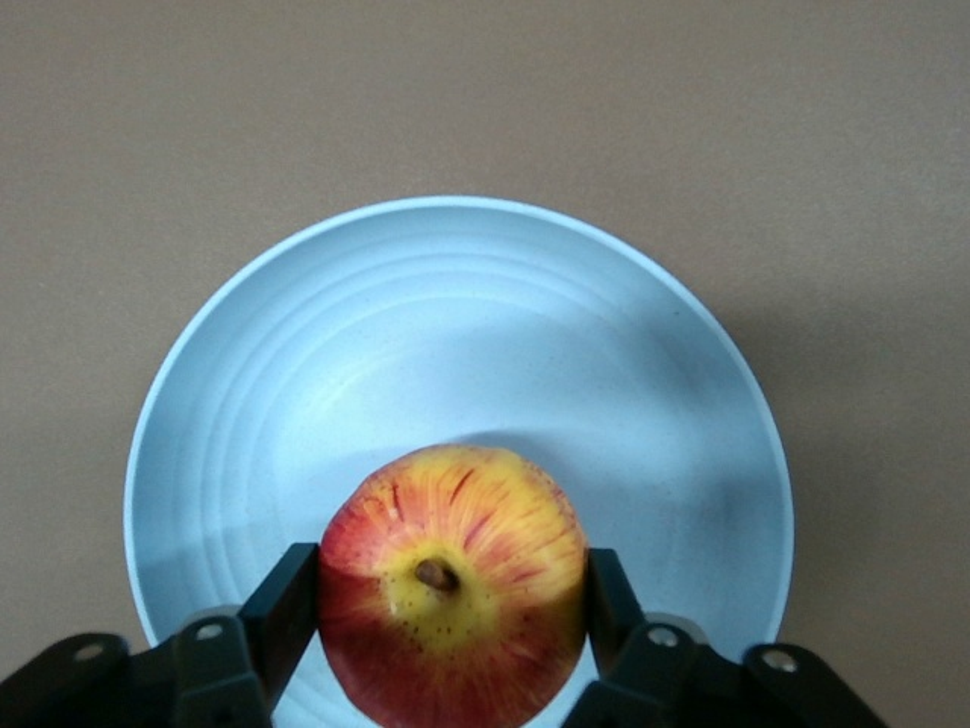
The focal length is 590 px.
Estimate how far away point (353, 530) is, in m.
0.139
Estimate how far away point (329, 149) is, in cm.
19.3
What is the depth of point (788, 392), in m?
0.191
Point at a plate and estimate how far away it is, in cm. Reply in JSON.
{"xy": [453, 319], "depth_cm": 18.8}
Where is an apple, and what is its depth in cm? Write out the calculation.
Location: (450, 584)
Edge pixels: (319, 586), (582, 586)
Apparent size = 582 - 319 = 263 px
True size ≈ 6.3 cm
Depth = focal length * true size / apparent size = 590 * 6.3 / 263 = 14.1 cm
